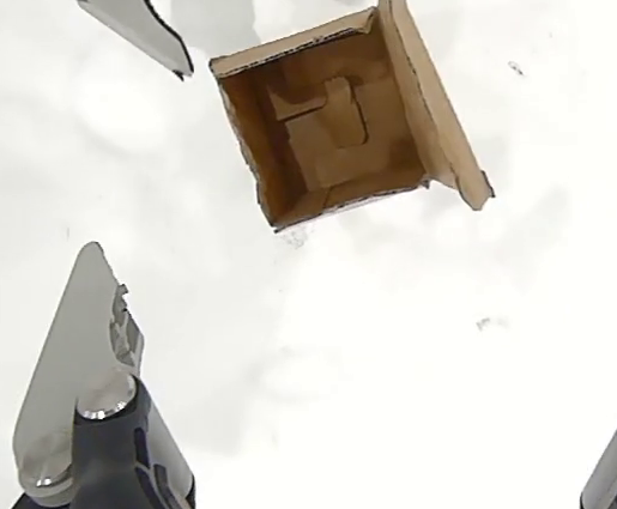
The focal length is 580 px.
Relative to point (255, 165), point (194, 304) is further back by 0.095 m.
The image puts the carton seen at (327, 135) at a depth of 0.338 m.
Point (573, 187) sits 0.330 m from the camera.
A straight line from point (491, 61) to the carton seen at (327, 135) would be 0.106 m long.
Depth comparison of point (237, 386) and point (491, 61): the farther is point (237, 386).
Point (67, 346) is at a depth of 0.106 m.
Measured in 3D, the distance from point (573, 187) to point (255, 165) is 0.189 m.
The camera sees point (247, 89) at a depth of 0.309 m.
